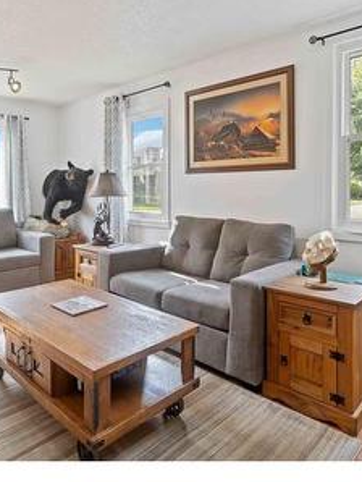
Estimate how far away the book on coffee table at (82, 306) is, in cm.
204.5
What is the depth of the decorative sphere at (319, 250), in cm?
184.2
